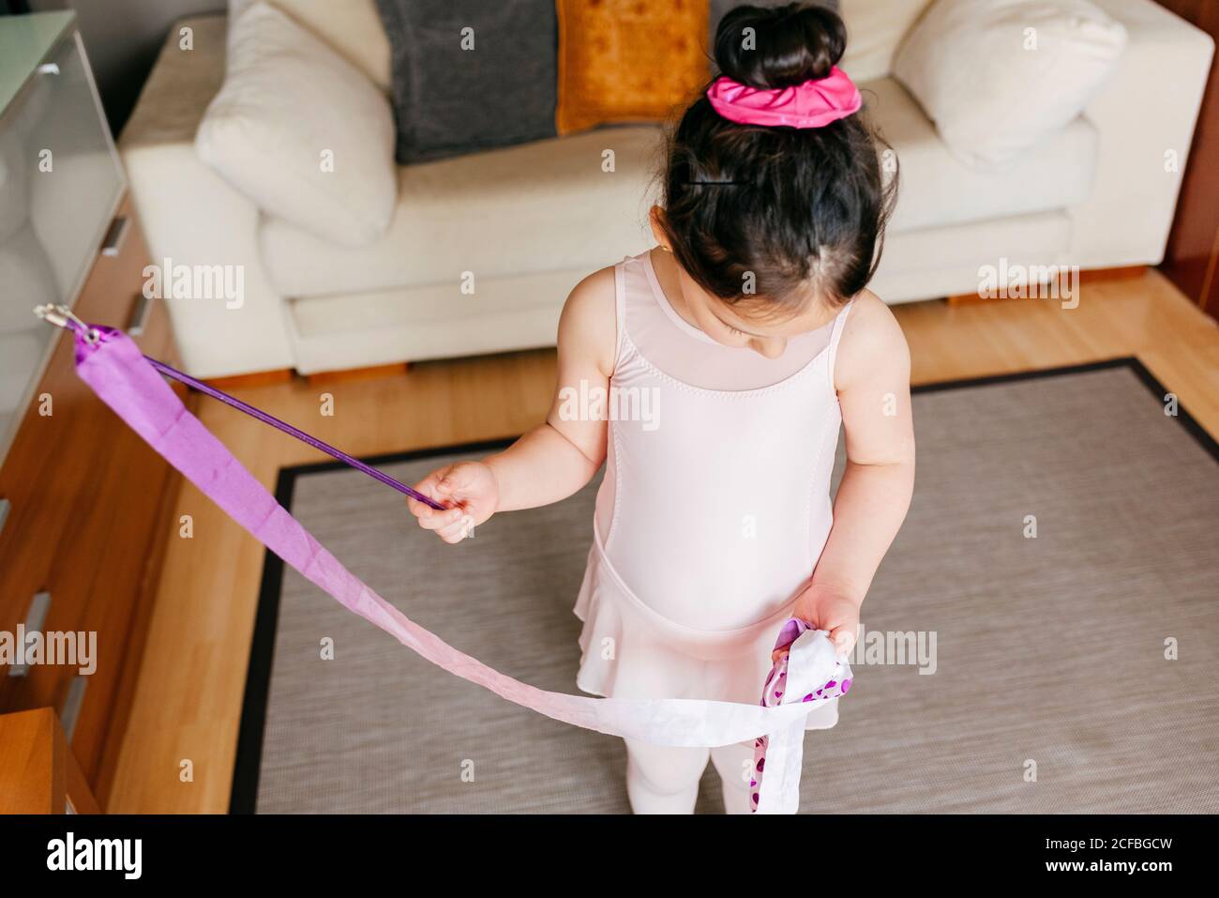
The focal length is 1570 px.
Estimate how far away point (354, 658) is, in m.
2.074
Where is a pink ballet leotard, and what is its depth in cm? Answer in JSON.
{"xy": [703, 502], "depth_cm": 146.6}
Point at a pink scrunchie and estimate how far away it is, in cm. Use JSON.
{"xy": [788, 101], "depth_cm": 121.6}
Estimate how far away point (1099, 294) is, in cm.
275.2
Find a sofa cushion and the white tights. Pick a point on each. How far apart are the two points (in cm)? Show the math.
Sofa cushion: at (487, 218), depth ~ 240.4 cm
White tights: at (684, 775), depth ~ 165.0 cm
Difference in the image plane ~ 74.8 cm
Depth difference = 240.4 - 165.0 = 75.4 cm
Straight-line distance = sqrt(difference in the image plane**2 + depth difference**2) = sqrt(74.8**2 + 75.4**2) = 106.2 cm
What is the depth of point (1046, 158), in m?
2.504
